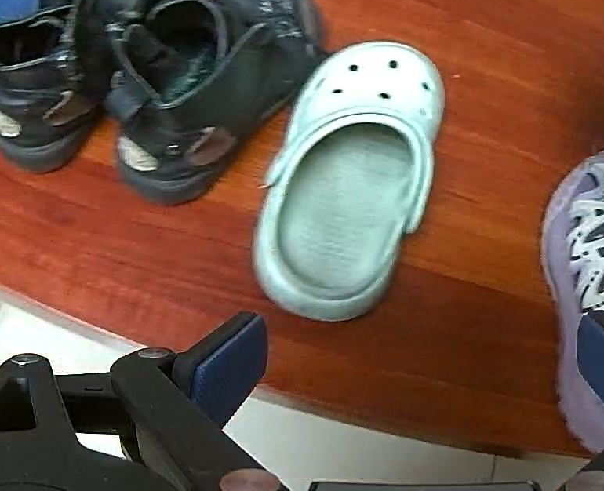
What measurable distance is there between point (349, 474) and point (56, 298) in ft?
2.786

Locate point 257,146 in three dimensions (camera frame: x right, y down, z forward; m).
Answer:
(-0.026, -0.057, 0.340)

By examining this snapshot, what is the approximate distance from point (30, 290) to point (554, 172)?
33.1 centimetres

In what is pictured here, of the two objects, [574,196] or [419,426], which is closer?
[419,426]

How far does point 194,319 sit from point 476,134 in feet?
0.703

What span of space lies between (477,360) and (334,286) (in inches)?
3.64

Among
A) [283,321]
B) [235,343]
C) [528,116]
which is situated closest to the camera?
[235,343]

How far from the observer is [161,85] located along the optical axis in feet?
0.919

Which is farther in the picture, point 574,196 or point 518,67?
point 518,67

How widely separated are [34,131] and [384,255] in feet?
0.639

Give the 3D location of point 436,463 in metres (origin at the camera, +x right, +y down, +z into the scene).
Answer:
(0.236, 0.418, 1.044)

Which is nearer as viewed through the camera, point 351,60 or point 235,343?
point 235,343

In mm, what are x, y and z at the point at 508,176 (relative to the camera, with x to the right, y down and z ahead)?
(132, -44, 360)

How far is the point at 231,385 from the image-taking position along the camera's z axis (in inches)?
4.91

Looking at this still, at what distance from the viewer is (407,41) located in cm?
39.1

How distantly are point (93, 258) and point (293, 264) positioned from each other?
10.9cm

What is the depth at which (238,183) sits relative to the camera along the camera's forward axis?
33.0 centimetres

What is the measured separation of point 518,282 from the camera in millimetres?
333

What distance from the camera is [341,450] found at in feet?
3.394

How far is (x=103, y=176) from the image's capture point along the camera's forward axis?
32.0 centimetres

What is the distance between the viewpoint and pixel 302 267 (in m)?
0.295

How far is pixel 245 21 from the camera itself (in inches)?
11.70

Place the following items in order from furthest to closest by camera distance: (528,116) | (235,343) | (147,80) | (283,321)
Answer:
1. (528,116)
2. (283,321)
3. (147,80)
4. (235,343)
